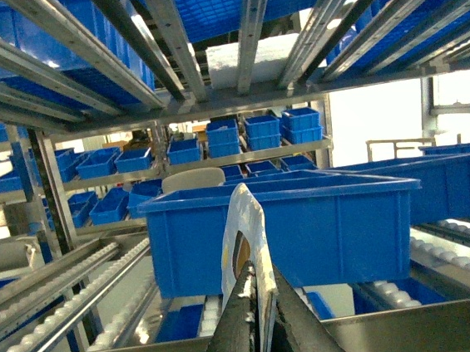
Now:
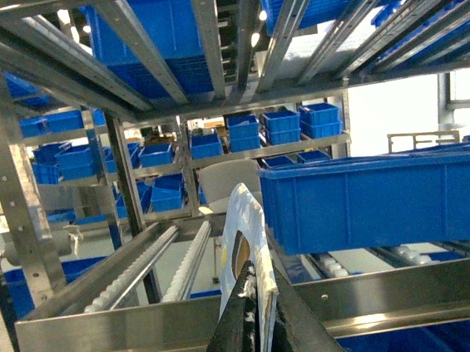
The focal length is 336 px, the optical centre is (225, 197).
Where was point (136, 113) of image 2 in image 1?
[68, 124]
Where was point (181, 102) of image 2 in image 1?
[112, 113]
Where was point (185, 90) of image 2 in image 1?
[113, 101]
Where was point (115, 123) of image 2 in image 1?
[38, 136]
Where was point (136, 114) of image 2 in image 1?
[68, 125]
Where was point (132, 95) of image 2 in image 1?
[47, 108]
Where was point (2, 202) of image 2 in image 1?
out of view
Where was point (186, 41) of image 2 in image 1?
hidden
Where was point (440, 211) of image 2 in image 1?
[335, 245]
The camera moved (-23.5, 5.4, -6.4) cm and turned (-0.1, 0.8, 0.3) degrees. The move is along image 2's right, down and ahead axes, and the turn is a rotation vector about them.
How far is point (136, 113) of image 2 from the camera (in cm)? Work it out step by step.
In image 1: (68, 124)
Lens distortion: small
With the camera's turn undone = (68, 124) rotated by (0.1, -0.8, -0.3) degrees = (62, 124)
Parallax in x = 62 − 136 = -74 px
Pixels from centre = 62 − 225 = -163 px
Depth = (focal length × move right − pixels from centre × move ahead) ÷ parallax = (336 × (-23.5) − (-163) × (-6.4)) ÷ (-74) = (-7896 − 1043.2) ÷ (-74) = -8939.2 ÷ (-74) = 120.8 cm
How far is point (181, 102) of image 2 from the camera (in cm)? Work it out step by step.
In image 1: (112, 113)
Lens distortion: small
With the camera's turn undone = (112, 113) rotated by (0.1, -0.8, -0.3) degrees = (106, 113)
Parallax in x = 106 − 181 = -75 px
Pixels from centre = 106 − 225 = -119 px
Depth = (focal length × move right − pixels from centre × move ahead) ÷ parallax = (336 × (-23.5) − (-119) × (-6.4)) ÷ (-75) = (-7896 − 761.6) ÷ (-75) = -8657.6 ÷ (-75) = 115.4 cm
